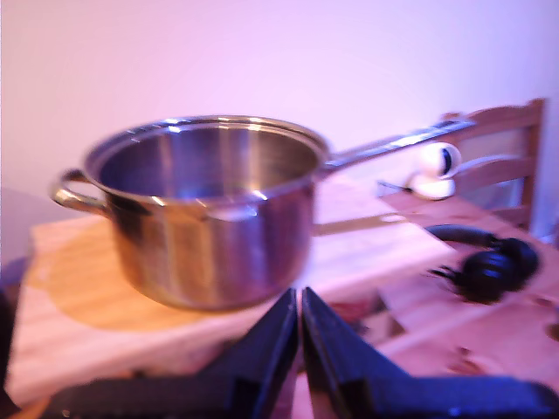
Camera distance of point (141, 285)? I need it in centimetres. 36.9 centimetres
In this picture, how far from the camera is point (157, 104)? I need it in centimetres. 59.8 centimetres
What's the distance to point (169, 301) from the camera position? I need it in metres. 0.362 metres
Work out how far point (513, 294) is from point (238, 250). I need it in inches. 18.6 inches
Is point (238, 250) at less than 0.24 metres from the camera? no
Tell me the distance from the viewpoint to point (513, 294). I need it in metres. 0.598 metres
